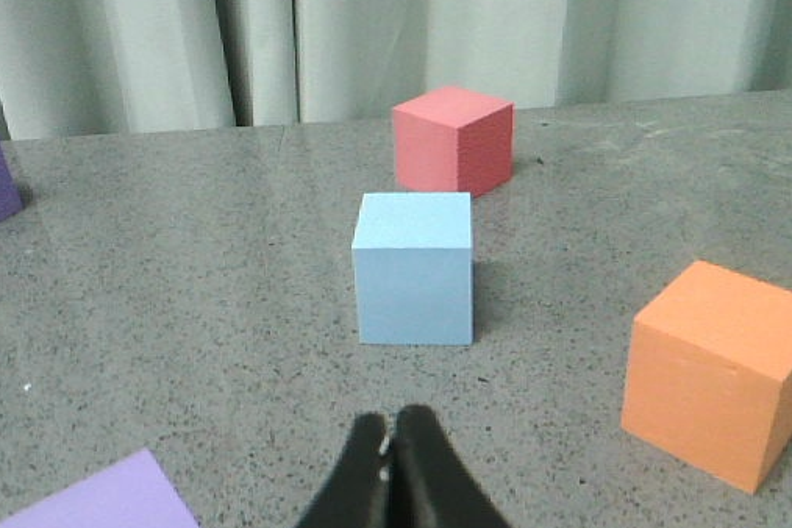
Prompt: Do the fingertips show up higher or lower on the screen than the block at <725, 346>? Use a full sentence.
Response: In the photo, the fingertips appear lower than the block at <725, 346>.

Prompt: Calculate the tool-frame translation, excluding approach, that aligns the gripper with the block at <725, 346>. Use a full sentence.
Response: The in-plane displacement from the gripper axis to the block at <725, 346> amounts to 127 mm to the right and 67 mm down.

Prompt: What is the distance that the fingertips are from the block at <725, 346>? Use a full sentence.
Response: The straight-line distance between the gripper tips and the block at <725, 346> is 225 mm.

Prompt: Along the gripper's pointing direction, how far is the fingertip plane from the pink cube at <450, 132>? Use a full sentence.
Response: The axial distance from the jaws to the pink cube at <450, 132> is 411 mm.

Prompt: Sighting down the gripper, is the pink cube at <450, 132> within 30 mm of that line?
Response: Nope.

